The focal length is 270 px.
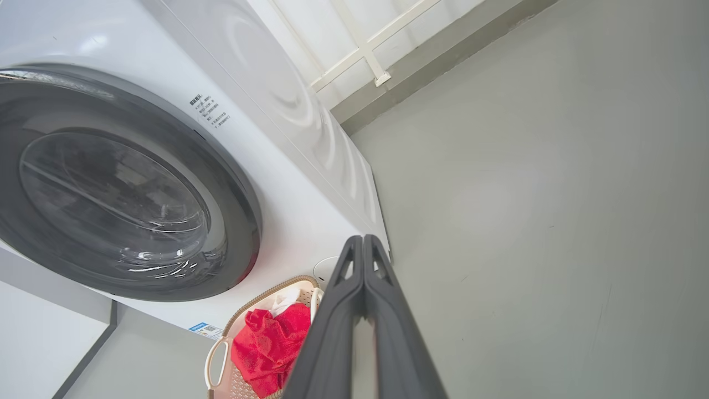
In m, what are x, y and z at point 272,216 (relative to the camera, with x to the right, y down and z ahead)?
(-0.148, -0.007, 0.505)

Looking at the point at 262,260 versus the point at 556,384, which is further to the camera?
the point at 262,260

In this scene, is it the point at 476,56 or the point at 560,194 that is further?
the point at 476,56

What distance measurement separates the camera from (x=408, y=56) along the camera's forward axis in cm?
125.3

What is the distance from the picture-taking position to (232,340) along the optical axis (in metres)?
0.61

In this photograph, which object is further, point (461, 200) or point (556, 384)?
point (461, 200)

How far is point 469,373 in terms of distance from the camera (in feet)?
1.41

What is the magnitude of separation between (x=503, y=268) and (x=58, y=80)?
700 millimetres

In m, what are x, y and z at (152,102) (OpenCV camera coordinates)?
(-0.257, -0.151, 0.347)

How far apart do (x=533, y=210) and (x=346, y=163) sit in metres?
0.43

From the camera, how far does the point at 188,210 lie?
514mm

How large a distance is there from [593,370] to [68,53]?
0.78 m

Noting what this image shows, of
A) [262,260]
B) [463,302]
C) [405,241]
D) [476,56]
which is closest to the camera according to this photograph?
[463,302]

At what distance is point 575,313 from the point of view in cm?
39.8

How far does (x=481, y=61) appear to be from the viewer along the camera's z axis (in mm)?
1010

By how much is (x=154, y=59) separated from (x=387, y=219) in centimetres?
59.2

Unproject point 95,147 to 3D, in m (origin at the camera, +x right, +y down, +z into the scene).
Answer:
(-0.385, -0.109, 0.399)

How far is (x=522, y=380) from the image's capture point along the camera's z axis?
0.39 meters

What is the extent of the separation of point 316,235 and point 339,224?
55mm

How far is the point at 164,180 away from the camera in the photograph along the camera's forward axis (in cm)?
46.1

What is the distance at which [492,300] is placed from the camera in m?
0.48

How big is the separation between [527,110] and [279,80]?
632 mm

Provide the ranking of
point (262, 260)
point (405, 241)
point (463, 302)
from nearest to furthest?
point (463, 302) → point (262, 260) → point (405, 241)
